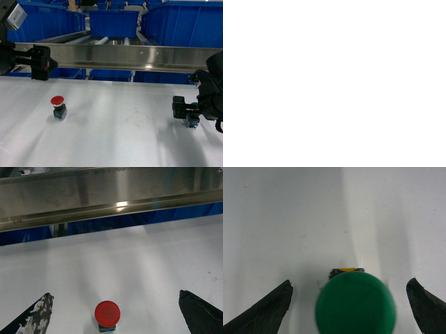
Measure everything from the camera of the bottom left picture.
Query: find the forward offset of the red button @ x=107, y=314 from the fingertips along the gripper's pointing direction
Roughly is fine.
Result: 81 millimeters
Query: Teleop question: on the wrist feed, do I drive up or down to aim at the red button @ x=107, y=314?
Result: down
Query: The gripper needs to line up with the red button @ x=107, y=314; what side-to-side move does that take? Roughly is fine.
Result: 4 millimeters to the left
